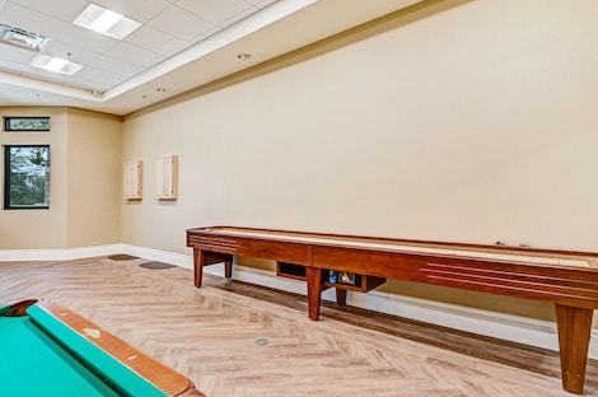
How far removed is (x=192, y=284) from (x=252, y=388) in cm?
287

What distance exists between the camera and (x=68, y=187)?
6.62m

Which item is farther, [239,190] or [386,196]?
[239,190]

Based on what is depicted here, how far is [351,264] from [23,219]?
6842mm

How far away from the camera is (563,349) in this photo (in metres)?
2.32

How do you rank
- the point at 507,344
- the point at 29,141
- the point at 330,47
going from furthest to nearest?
the point at 29,141 → the point at 330,47 → the point at 507,344

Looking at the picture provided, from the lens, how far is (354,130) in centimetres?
400

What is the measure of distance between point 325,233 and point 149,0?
317cm

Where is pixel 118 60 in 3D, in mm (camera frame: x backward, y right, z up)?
(-4981, -2667, 2032)

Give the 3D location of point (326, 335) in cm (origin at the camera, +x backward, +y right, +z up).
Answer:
(-308, 24, -123)

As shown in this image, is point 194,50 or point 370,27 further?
point 194,50

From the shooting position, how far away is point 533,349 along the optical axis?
2.89 m

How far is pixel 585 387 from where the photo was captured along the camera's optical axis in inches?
93.0

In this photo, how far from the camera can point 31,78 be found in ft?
17.9

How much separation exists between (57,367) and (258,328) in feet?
7.47

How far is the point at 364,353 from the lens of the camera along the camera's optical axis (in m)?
2.74

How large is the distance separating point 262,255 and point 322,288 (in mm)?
773

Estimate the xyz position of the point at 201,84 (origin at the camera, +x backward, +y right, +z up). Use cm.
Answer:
(-566, -162, 187)

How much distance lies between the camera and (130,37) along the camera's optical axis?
432cm

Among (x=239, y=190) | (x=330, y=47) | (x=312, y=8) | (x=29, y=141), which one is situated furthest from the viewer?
(x=29, y=141)

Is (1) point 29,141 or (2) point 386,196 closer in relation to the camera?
(2) point 386,196

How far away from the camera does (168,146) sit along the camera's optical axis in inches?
248

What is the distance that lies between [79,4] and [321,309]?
4.17 meters
